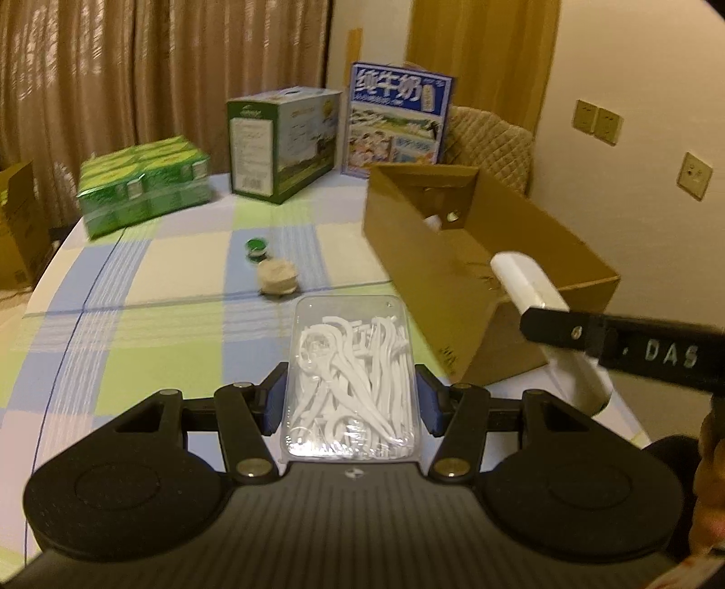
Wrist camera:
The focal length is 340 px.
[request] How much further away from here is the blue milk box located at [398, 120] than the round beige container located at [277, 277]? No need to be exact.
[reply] 26 cm
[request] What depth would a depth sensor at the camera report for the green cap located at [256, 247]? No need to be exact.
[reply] 47 cm
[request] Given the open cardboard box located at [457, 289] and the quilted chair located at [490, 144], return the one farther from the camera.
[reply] the quilted chair
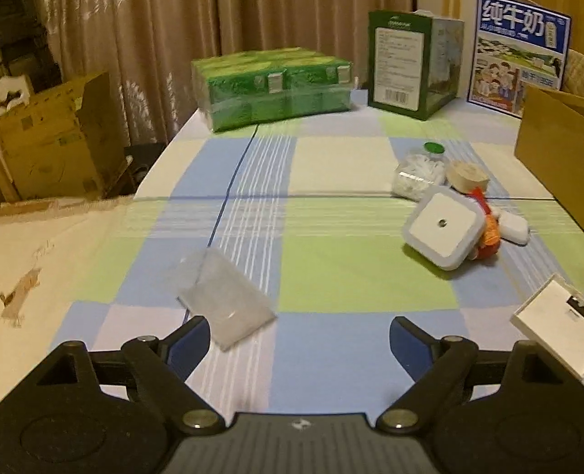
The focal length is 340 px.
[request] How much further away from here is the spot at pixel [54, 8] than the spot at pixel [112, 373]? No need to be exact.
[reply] 107 cm
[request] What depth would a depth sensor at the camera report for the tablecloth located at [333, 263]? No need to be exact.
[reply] 30 cm
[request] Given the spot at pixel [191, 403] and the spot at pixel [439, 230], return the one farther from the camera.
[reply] the spot at pixel [439, 230]
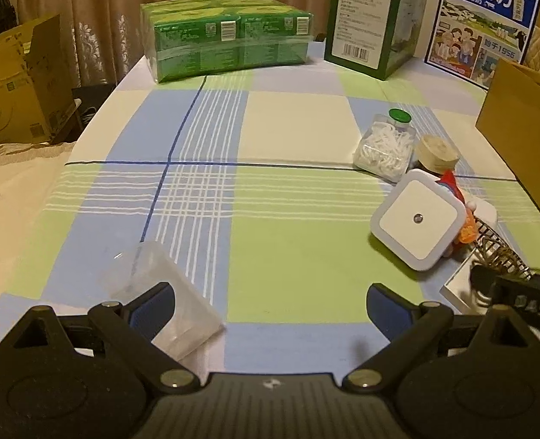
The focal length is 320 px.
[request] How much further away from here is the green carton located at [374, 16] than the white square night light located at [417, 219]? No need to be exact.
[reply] 21 cm
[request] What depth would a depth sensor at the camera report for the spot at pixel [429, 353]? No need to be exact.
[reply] 7 cm
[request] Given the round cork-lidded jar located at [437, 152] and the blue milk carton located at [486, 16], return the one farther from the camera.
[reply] the blue milk carton
